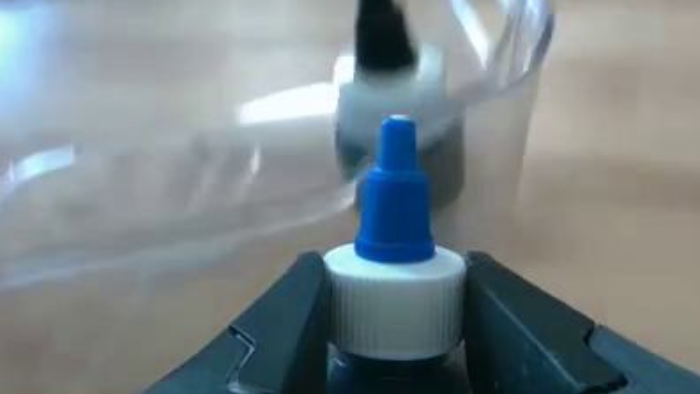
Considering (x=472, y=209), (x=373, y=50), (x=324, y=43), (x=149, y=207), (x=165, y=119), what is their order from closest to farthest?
(x=373, y=50), (x=472, y=209), (x=149, y=207), (x=165, y=119), (x=324, y=43)

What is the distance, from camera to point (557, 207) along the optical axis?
8.88 inches

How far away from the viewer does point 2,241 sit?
0.894 feet

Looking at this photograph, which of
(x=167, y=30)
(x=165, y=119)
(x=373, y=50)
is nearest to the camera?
(x=373, y=50)

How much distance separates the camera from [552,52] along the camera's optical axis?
295 millimetres

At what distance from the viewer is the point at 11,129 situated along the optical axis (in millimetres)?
339

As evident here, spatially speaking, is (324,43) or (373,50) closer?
(373,50)

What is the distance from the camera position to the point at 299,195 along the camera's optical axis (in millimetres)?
257

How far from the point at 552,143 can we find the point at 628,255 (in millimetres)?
64

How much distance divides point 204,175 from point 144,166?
0.04 metres

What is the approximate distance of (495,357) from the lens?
83 mm

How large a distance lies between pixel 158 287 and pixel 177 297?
0.01m

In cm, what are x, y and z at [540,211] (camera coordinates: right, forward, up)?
(7.5, 22.6, -0.6)

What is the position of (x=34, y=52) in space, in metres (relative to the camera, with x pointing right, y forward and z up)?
(-0.224, 0.403, 0.103)

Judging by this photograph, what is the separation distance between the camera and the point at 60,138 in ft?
1.06

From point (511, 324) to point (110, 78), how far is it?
342 millimetres

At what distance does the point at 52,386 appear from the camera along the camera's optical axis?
21.2cm

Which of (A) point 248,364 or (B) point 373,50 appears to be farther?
(B) point 373,50

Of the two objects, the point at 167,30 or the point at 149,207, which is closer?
the point at 149,207

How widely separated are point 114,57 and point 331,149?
0.19 m

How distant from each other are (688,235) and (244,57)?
0.827ft

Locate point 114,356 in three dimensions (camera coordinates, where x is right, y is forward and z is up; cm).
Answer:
(-8.9, 21.6, -6.0)

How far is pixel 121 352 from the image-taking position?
0.22m
